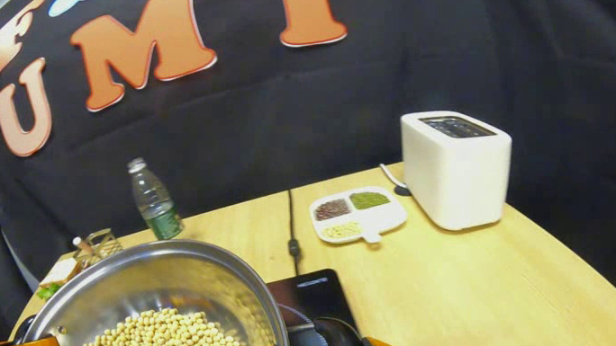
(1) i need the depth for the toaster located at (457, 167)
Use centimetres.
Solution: 33.2 centimetres
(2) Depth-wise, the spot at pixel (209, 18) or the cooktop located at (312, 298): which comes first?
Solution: the cooktop located at (312, 298)
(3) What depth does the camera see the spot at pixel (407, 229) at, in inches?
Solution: 16.9 inches
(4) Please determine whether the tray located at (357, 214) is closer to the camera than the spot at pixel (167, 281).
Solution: no
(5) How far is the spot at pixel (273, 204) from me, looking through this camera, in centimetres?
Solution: 63.7 centimetres
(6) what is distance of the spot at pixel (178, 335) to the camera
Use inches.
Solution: 7.5 inches
